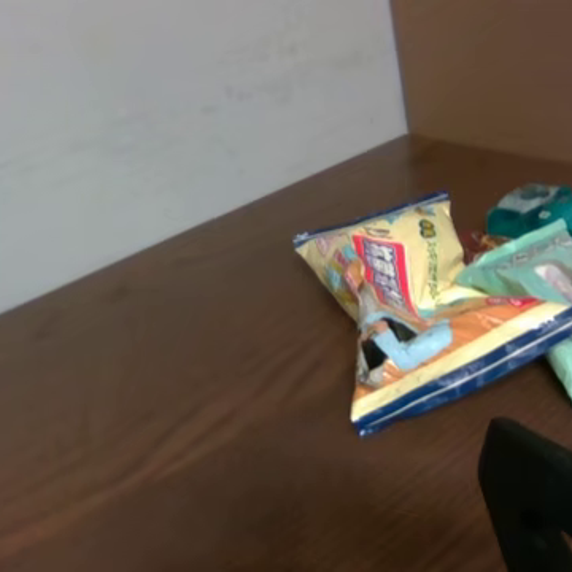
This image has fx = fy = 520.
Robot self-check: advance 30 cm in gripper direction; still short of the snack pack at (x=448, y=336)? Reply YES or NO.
NO
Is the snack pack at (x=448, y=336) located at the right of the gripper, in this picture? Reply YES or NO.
YES
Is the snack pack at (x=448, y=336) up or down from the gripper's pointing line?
down
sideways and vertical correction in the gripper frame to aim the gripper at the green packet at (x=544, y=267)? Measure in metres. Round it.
0.21 m right and 0.05 m down
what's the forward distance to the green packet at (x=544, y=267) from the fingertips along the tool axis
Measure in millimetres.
around 230 mm
